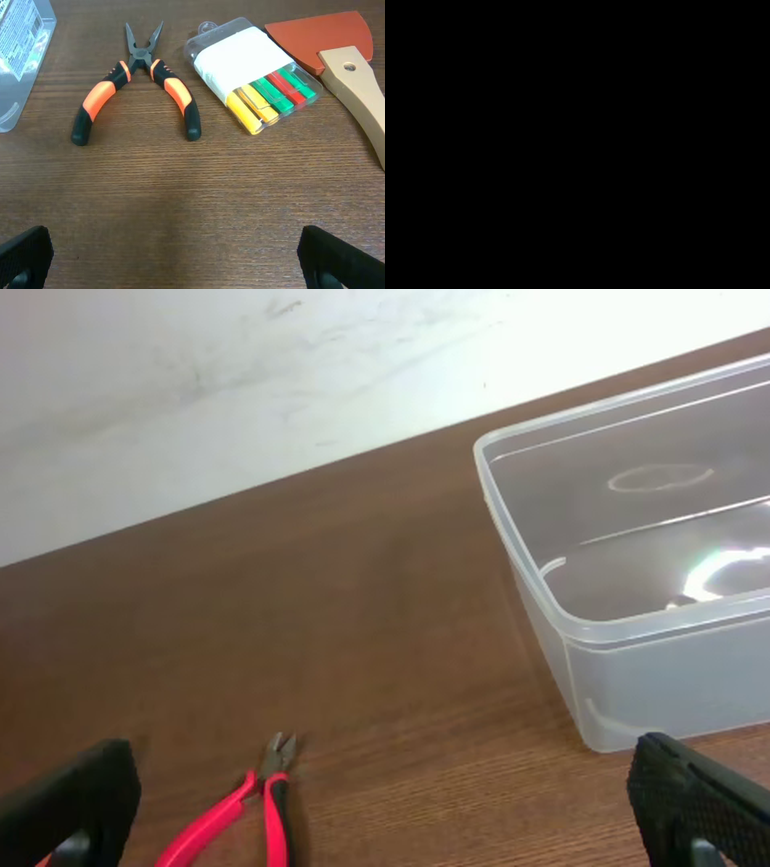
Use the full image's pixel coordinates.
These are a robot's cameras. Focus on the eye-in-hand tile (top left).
Can you tell me the distance from the gripper's fingers to the wooden-handled scraper at pixel [358, 76]?
The gap is 22.7 cm.
